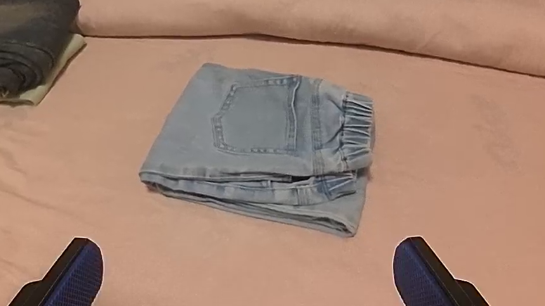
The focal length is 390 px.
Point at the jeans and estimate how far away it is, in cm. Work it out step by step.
Location: (254, 142)
Edge pixels: (165, 122), (369, 165)
Size in the image = sqrt((369 - 165)^2 + (165 - 122)^2) = 208 px
Physical size: about 22.2 cm
Distance = focal length * physical size / size in the image = 390 * 22.2 / 208 = 41.6 cm
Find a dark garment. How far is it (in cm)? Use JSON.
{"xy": [11, 45], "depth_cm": 50.8}
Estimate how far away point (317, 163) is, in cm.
36.9
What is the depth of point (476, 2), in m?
0.498
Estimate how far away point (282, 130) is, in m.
0.411
